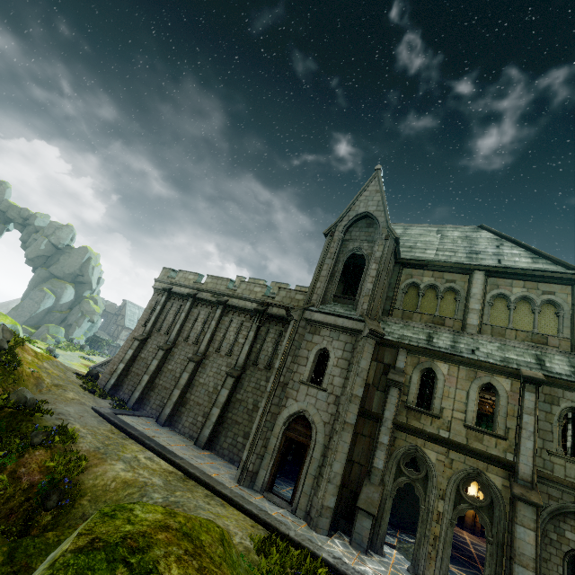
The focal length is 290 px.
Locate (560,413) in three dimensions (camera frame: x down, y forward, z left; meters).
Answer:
(4.83, 11.01, -10.44)

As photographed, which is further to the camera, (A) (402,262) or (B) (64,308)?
(B) (64,308)

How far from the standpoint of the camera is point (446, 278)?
53.5 ft

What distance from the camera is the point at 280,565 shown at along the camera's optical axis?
7.46 m

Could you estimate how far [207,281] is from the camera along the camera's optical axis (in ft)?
75.8

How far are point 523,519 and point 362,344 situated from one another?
7.86m

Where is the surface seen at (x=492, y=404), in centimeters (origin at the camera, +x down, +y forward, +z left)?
(953, 2336, -1668)

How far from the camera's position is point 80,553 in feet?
6.57

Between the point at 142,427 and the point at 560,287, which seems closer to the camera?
the point at 560,287

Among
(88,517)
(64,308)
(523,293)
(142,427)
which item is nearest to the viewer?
(88,517)

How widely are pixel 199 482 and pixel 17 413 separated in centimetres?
778

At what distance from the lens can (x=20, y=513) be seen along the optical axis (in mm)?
8641

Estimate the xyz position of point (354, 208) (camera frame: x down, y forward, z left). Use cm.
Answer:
(-493, 1802, -419)

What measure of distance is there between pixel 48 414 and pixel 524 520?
733 inches

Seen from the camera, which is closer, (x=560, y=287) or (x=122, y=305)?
(x=560, y=287)

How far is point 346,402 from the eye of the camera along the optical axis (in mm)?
12914

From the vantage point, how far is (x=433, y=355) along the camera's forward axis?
13438 millimetres

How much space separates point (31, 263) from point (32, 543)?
2649 inches

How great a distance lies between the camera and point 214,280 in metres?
22.9

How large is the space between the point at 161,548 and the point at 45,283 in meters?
69.5

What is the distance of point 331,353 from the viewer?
47.7 ft

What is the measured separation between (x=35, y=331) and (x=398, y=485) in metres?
61.1

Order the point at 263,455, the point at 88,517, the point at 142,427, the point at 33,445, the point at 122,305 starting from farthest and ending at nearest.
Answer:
the point at 122,305
the point at 142,427
the point at 263,455
the point at 33,445
the point at 88,517
